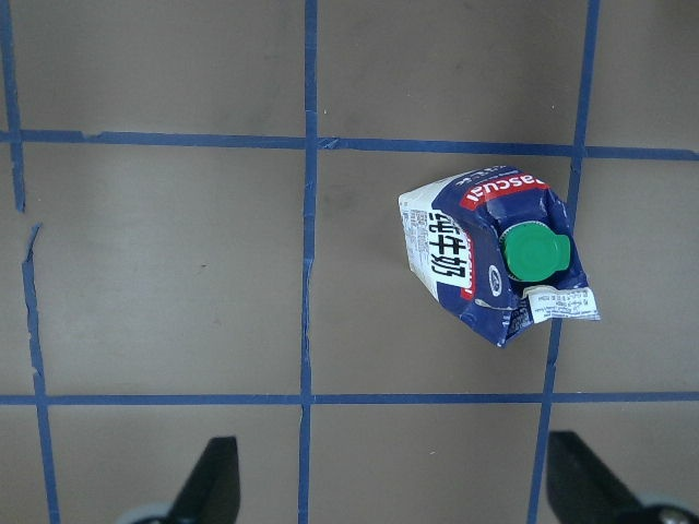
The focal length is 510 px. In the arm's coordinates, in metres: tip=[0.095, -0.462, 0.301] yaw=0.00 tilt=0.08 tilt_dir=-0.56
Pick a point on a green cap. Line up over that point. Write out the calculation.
Green cap: pixel (537, 251)
Where the gripper would land: (344, 279)
Gap right in the image: about 0.094 m
Gap up in the image: about 0.046 m
Image right, in the arm's axes = (cos(yaw), sin(yaw)) = (cos(0.00), sin(0.00)) = (1.000, 0.000)
Image up, in the arm's axes = (-sin(yaw), cos(yaw)) = (0.000, 1.000)
Move = gap right * image right + gap up * image up = 0.094 * (1.000, 0.000) + 0.046 * (0.000, 1.000) = (0.094, 0.046) m
New position = tip + move = (0.095, -0.462) + (0.094, 0.046) = (0.189, -0.416) m
Length of the move = sqrt(0.094^2 + 0.046^2) = 0.105 m
Lined up before moving (within 0.02 m)? 0.105 >= 0.02, so no
